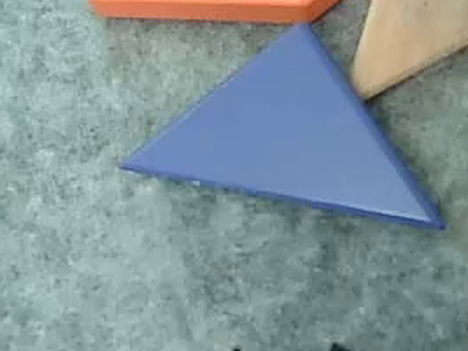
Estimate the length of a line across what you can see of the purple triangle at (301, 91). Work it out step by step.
True span ≈ 3.3 cm
Opposite edges: (281, 199), (313, 32)
Span in pixels = √((313 − 281)² + (199 − 32)²) = 170 px
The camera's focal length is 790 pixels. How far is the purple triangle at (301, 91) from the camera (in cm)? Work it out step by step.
Distance = focal length × true span / span in pixels = 790 × 3.3 / 170 = 15.3 cm
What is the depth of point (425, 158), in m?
0.160
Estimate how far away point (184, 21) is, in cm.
17.6
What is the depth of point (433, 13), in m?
0.158
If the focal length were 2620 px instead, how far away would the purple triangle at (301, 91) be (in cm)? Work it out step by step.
Distance = focal length × true span / span in pixels = 2620 × 3.3 / 170 = 50.9 cm
